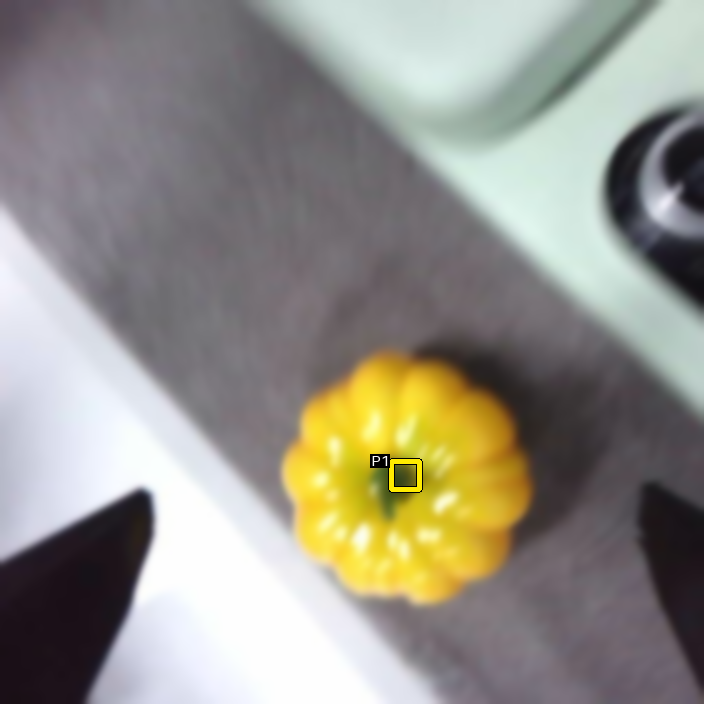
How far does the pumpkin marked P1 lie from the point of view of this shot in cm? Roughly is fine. 21 centimeters
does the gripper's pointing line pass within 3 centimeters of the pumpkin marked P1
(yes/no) No
